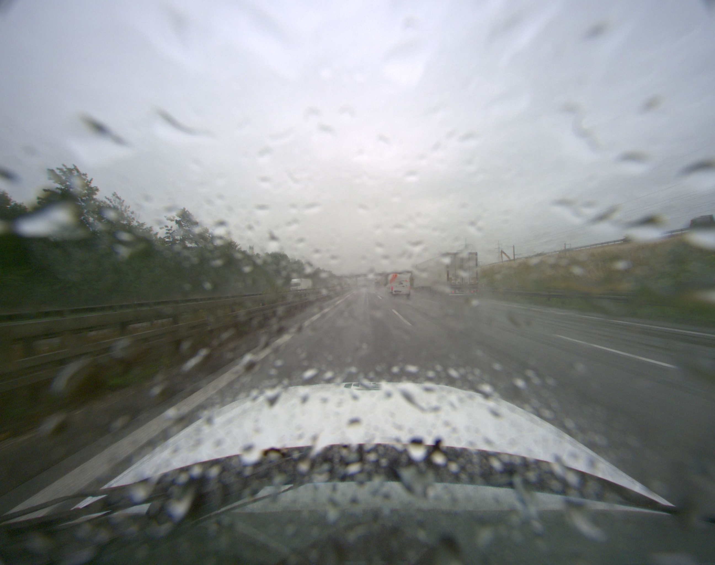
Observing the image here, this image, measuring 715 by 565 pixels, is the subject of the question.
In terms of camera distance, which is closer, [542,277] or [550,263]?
[542,277]

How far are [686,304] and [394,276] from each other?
17.7 metres

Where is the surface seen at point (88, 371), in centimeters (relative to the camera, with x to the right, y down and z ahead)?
(-425, 139, 415)

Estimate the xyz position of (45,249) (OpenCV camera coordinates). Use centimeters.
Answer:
(-3020, -297, 2552)

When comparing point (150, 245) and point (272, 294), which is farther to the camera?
point (150, 245)

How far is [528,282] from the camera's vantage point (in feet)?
86.4

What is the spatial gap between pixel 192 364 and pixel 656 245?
28239 mm

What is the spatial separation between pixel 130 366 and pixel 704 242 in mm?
27389

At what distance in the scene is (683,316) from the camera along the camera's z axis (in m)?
10.2

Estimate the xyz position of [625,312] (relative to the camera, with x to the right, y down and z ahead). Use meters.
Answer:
(12.25, 1.46, 12.47)

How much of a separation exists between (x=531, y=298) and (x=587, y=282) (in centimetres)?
400

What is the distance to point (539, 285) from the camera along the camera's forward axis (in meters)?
23.9

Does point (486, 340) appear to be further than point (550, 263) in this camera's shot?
No

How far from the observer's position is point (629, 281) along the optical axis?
16251 millimetres

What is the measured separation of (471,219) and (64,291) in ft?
124

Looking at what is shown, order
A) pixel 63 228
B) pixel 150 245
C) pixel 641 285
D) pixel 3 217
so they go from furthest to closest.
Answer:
pixel 150 245, pixel 63 228, pixel 3 217, pixel 641 285

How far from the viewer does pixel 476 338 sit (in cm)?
2102

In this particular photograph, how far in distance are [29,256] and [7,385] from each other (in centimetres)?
3468

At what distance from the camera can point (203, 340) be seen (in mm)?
6555

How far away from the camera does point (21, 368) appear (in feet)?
10.2

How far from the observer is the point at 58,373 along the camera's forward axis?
344cm

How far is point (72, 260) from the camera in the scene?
26856 millimetres

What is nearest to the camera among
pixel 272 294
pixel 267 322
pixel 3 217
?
pixel 267 322
